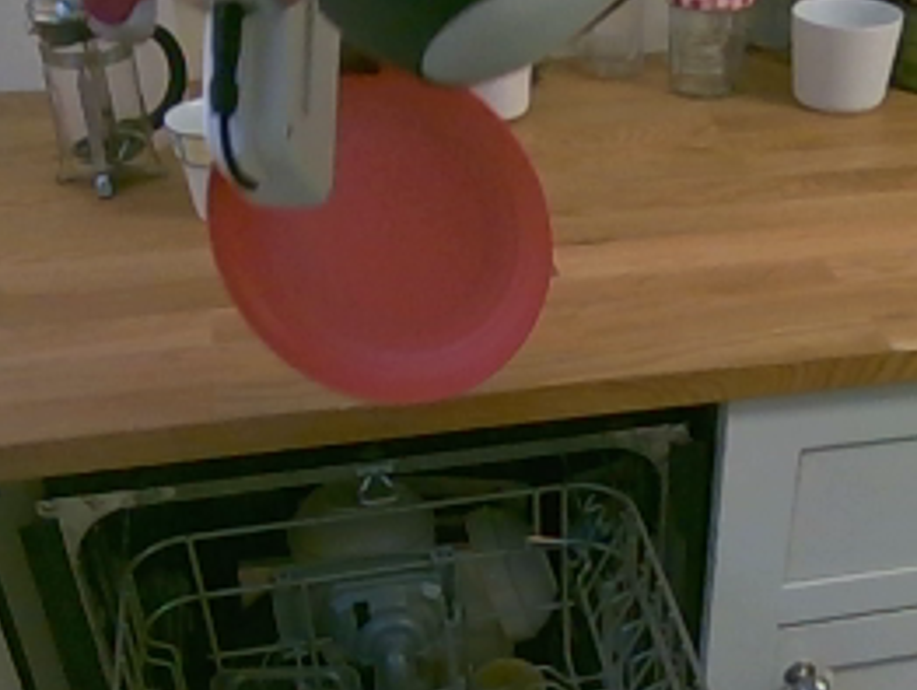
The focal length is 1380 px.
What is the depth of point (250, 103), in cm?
55.7
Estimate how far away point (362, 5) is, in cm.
41.9
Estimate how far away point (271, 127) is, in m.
0.56
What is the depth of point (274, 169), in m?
0.58
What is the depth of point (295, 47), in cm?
58.2
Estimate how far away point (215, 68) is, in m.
0.54
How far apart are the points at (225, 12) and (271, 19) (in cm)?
2.1
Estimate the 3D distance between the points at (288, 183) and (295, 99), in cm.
3.5
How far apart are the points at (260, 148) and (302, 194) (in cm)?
4.3
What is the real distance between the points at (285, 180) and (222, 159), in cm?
4.3
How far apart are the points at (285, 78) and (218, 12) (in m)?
0.04
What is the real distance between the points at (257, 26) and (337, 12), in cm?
14.7
